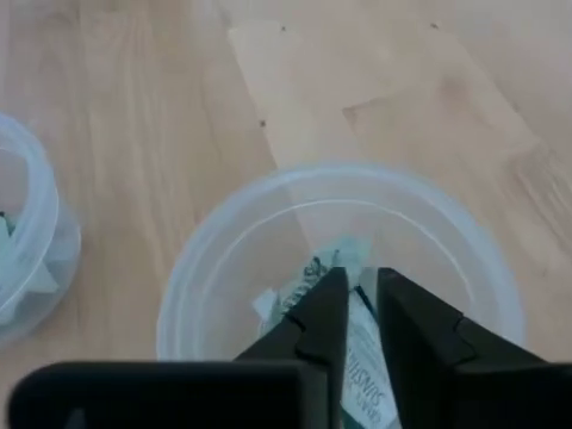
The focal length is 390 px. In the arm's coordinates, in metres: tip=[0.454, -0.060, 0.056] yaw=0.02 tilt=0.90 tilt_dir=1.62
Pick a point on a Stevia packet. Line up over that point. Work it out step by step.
Stevia packet: pixel (360, 358)
Spot straight below the gripper: (354, 320)
Gap right in the image ≈ 0.002 m
Gap up in the image ≈ -0.012 m
Image right, in the arm's axes = (cos(yaw), sin(yaw)) = (cos(0.02), sin(0.02)) = (1.000, 0.020)
Image up, in the arm's axes = (-sin(yaw), cos(yaw)) = (-0.020, 1.000)
Move = gap right * image right + gap up * image up = 0.002 * (1.000, 0.020) + (-0.012) * (-0.020, 1.000) = (0.002, -0.012) m
Goal = tip + move = (0.454, -0.060) + (0.002, -0.012) = (0.456, -0.072) m
Distance to move = sqrt(0.002^2 + (-0.012)^2) = 0.012 m
Lined up before the move (within 0.02 m)? 0.012 < 0.02, so yes
